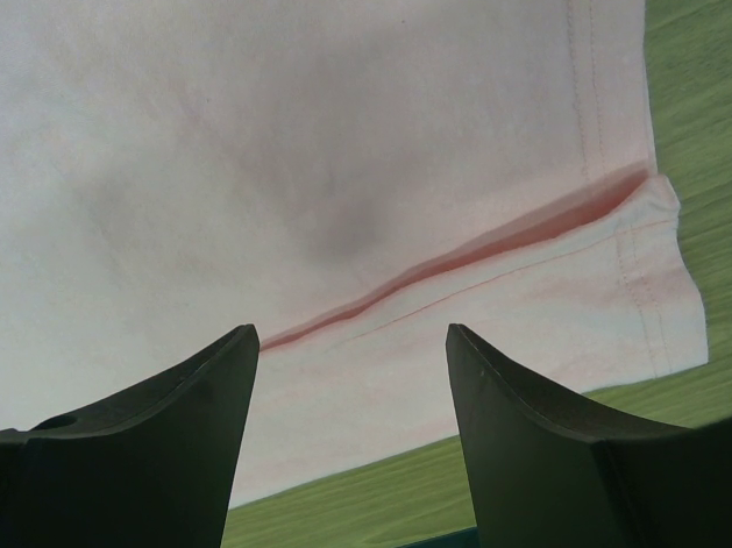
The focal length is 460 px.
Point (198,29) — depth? 153 millimeters
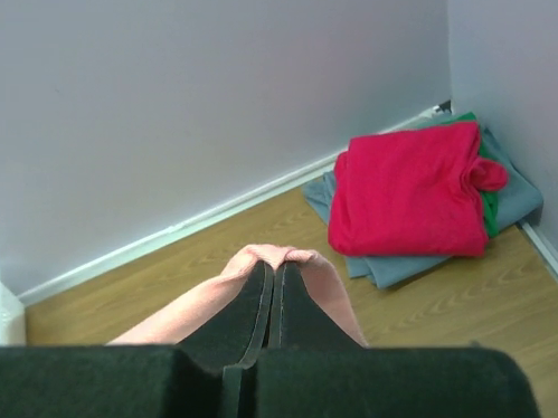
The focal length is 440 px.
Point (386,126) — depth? 789 millimeters
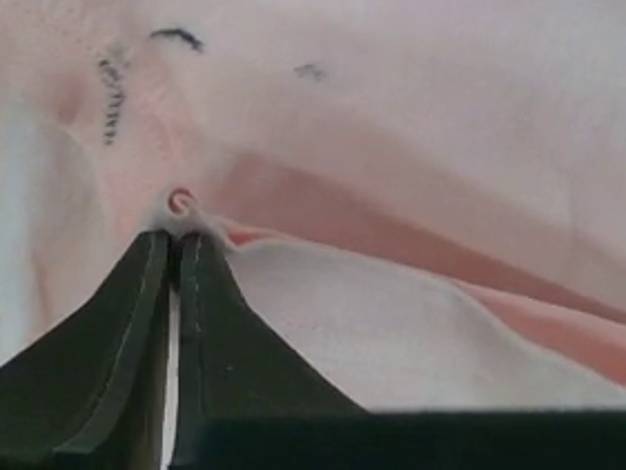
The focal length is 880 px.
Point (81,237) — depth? 204 millimeters
